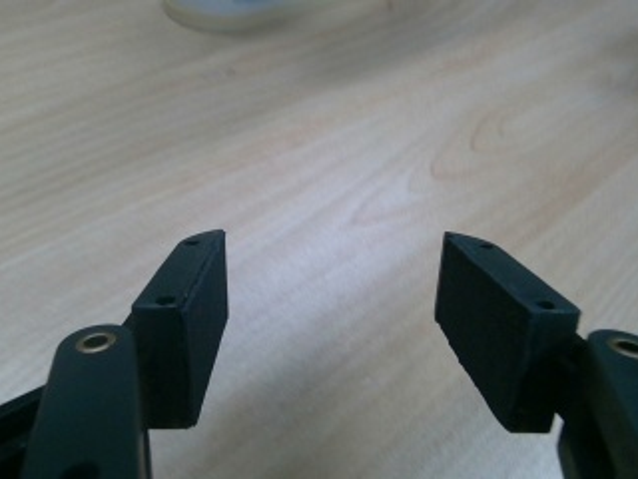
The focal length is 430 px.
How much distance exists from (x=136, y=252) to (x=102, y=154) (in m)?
0.053

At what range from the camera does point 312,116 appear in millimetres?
202

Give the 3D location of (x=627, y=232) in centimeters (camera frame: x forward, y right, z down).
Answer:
(18.5, 12.6, -0.3)

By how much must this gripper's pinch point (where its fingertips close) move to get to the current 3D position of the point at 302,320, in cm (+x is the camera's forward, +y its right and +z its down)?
(2.5, -0.8, 1.8)

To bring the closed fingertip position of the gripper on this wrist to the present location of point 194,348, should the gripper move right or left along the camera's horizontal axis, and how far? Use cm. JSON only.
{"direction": "left", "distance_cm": 2.4}

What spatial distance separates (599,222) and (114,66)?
230 millimetres

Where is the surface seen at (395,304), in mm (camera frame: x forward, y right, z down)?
(148, 26, 22)

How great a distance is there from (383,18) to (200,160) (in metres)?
0.167

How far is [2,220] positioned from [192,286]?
11.4 cm

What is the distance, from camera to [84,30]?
0.725 ft

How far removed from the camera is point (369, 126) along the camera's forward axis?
20.3 cm

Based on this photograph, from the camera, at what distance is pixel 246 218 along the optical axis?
16.1cm

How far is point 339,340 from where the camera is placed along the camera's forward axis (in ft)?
0.450

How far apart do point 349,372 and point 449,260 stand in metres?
0.053

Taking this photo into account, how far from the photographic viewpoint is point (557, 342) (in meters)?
0.072

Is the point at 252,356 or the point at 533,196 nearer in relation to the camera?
the point at 252,356

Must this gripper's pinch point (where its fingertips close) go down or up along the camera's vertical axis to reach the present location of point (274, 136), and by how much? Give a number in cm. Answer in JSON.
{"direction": "up", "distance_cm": 5.3}

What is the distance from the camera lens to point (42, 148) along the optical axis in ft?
0.549

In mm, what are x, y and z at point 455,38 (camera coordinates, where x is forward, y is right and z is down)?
(266, 82, -121)

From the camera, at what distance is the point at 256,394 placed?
0.123 metres

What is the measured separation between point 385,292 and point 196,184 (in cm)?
8.3

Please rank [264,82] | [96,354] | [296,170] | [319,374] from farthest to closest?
[264,82] > [296,170] > [319,374] > [96,354]

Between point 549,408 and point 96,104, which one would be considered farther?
point 96,104

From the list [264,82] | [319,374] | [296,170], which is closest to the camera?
[319,374]

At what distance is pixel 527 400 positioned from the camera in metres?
0.075

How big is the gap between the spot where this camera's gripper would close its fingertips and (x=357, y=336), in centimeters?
3.5
